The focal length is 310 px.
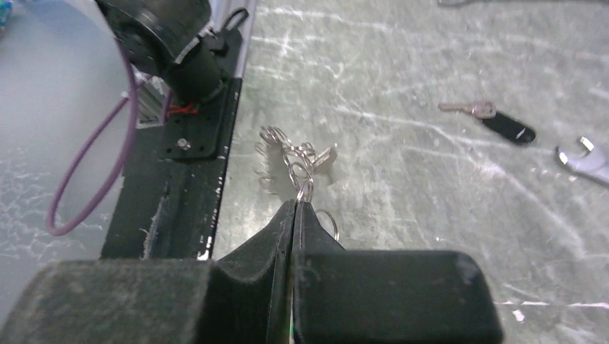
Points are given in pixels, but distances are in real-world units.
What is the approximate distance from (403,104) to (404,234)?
0.458 feet

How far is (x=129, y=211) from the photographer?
327 mm

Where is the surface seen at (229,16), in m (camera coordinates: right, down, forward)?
(-0.108, -0.205, 0.413)

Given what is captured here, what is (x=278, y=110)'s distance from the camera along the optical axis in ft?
1.18

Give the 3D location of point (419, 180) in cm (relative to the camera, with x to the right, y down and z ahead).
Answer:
(10.2, 1.0, 28.9)

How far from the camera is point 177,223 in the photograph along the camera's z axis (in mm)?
314

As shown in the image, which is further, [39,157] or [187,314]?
[39,157]

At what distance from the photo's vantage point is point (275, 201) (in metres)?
0.31

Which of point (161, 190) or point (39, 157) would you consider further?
point (39, 157)

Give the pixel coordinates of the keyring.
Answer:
(293,159)

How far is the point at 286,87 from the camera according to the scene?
372 millimetres

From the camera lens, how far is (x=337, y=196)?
29.7cm

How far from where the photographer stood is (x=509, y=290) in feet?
0.78

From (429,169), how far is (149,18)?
0.28 metres

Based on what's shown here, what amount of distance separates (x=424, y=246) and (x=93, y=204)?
29.1 cm

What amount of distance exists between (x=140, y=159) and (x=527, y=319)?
0.40m

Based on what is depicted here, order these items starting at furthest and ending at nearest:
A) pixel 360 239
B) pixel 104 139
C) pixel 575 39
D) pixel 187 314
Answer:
pixel 104 139 > pixel 575 39 > pixel 360 239 > pixel 187 314

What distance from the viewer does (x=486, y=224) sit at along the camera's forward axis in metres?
0.26
